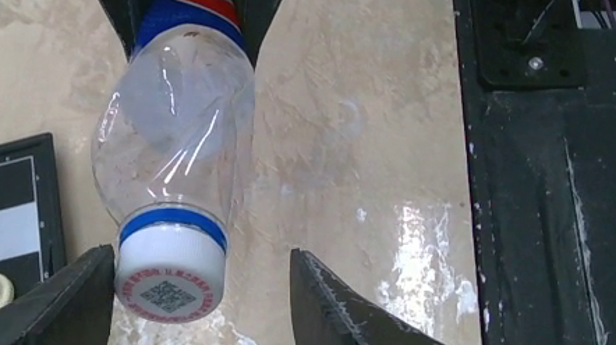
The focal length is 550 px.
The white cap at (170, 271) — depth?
13.5 cm.
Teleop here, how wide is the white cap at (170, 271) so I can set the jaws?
2.8 cm.
